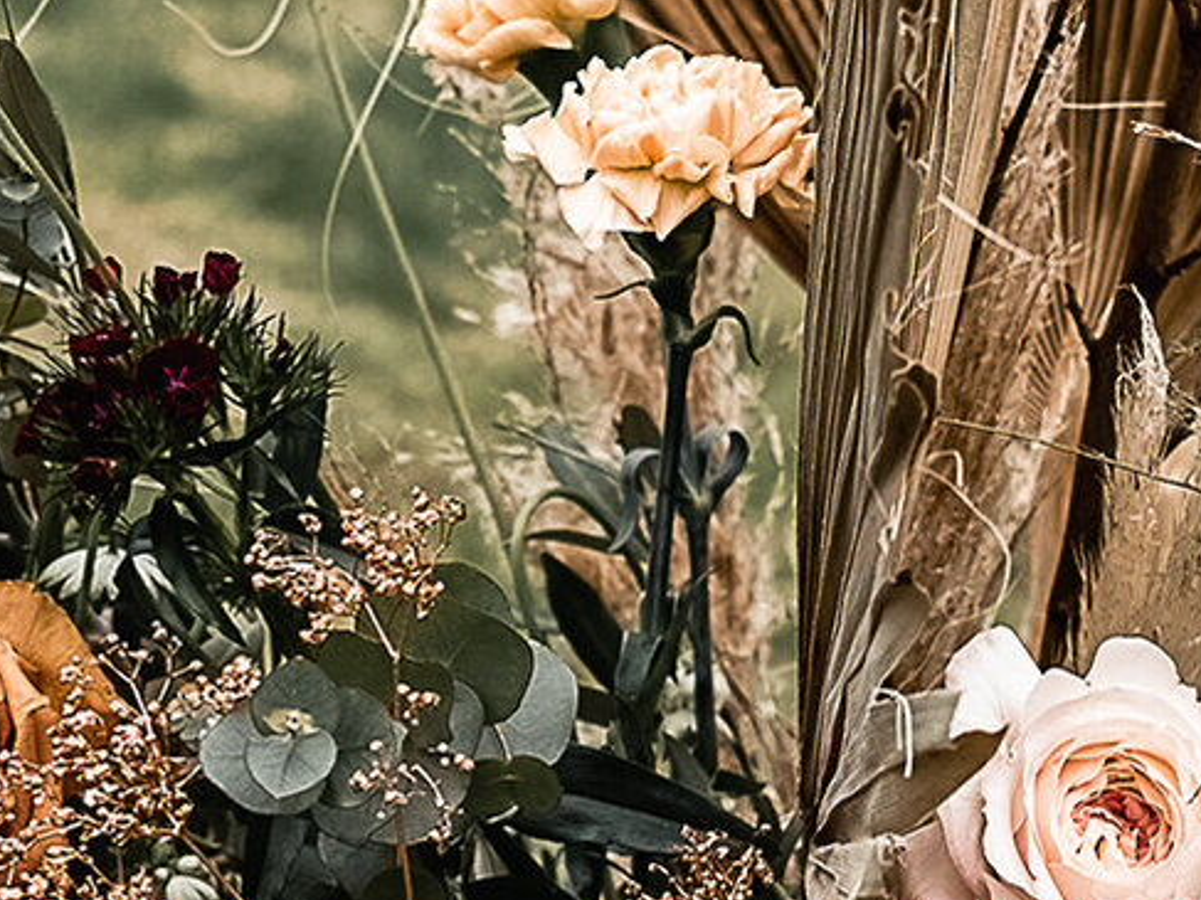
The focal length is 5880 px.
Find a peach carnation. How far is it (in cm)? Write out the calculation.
Location: (669, 144)
Edge pixels: (516, 154), (807, 134)
Span in the image = sqrt((807 - 516)^2 + (154 - 134)^2) = 292 px
Real span ≈ 6.3 cm
Distance = focal length * real span / span in the image = 5880 * 6.3 / 292 = 126.9 cm
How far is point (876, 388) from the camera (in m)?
1.25
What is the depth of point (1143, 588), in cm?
130.6
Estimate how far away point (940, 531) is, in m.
1.28
